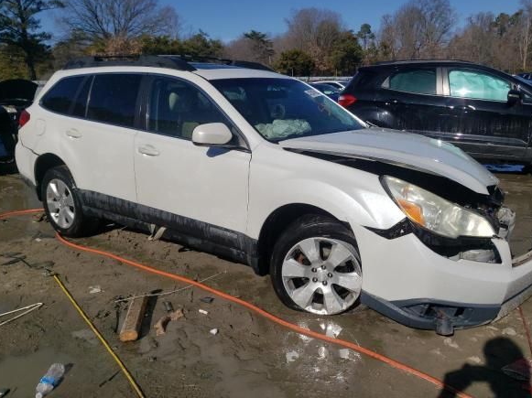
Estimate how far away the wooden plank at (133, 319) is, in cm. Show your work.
Endpoints: (138, 296), (127, 341)
Real size ~ 31.4 cm
Size in pixels = sqrt((138 - 127)**2 + (341 - 296)**2) = 46 px
Focal length ~ 470 px
Depth = focal length * real size / size in pixels = 470 * 31.4 / 46 = 320.8 cm
